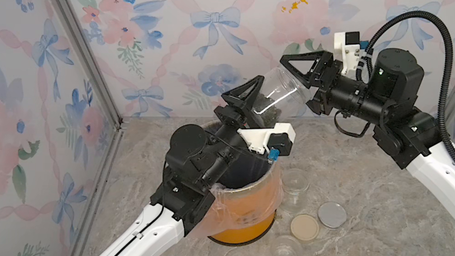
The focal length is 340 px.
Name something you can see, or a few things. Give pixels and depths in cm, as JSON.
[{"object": "beige jar lid", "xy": [305, 226], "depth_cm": 95.8}, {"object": "glass jar with tea leaves", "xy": [296, 186], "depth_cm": 93.0}, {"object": "grey metal jar lid", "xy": [330, 215], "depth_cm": 99.2}, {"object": "orange trash bin", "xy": [248, 234], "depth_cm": 94.0}]
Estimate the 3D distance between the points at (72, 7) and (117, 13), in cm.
11.7
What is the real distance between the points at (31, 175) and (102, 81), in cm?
43.5
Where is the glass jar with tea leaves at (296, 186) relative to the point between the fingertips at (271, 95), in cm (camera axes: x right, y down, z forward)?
7.8, 19.6, 29.3
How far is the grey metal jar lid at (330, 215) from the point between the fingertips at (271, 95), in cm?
49.0
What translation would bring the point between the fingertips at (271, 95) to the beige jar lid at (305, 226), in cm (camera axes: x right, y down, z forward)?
10.4, 31.2, 32.2
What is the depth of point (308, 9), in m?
0.960
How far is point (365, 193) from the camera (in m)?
1.047
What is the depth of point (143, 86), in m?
1.157
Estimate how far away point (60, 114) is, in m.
0.943
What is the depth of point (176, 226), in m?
0.511
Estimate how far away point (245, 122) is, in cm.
57.2
